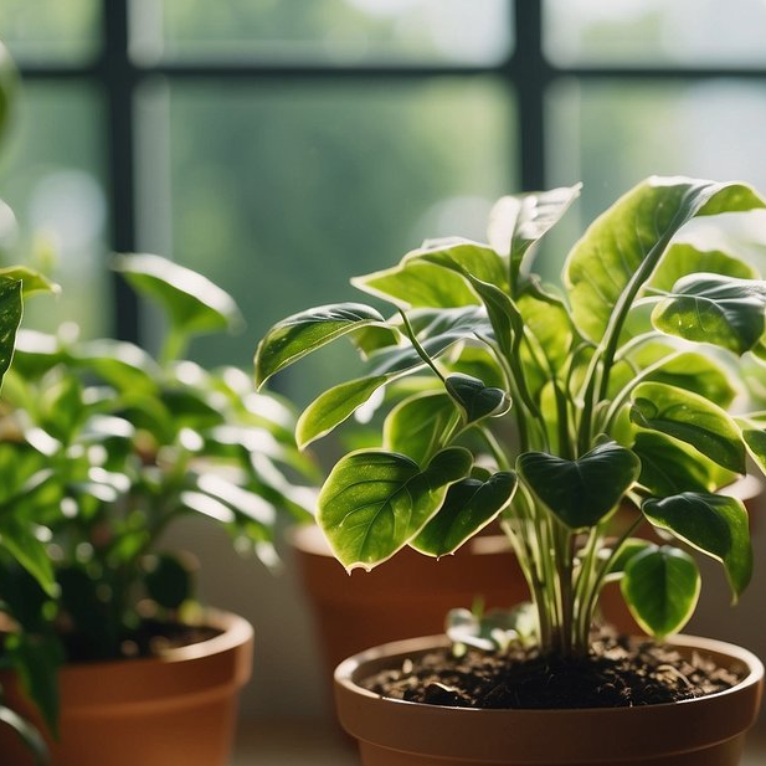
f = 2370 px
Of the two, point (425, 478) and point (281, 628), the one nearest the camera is point (425, 478).
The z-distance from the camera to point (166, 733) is 1.161 meters.
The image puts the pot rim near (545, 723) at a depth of 0.983 meters.
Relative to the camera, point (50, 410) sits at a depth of 1.169 meters.
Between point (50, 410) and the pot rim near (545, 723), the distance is 0.337 meters.
